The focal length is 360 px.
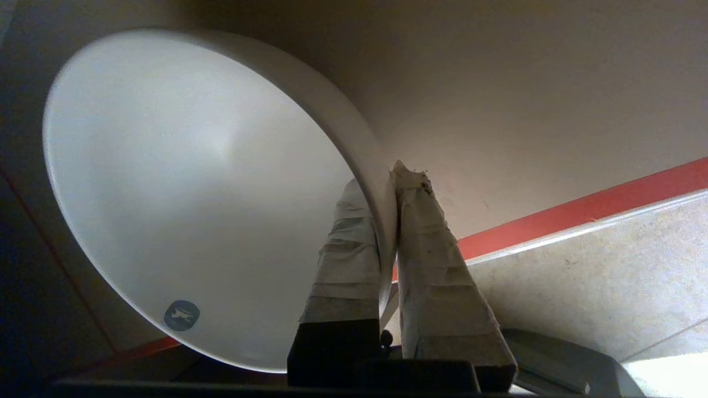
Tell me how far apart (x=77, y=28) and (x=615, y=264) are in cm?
72.0

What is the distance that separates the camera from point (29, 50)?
0.827 feet

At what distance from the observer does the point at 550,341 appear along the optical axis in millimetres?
580

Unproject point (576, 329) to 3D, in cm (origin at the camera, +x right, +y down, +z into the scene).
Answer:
(39.2, 22.9, 62.5)

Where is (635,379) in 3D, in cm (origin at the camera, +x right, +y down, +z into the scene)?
(47.9, 30.7, 60.1)

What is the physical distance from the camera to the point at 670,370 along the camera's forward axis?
57.2 cm

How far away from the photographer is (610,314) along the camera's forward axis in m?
0.591

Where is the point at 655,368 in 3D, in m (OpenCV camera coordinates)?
(0.497, 0.279, 0.582)

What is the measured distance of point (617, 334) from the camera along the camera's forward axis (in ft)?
1.951

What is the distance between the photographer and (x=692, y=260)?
0.516 meters

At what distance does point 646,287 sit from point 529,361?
250mm

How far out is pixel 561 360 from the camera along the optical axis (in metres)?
0.509

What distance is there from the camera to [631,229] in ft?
1.785

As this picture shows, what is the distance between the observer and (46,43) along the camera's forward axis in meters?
0.243

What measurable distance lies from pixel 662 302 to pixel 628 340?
88mm
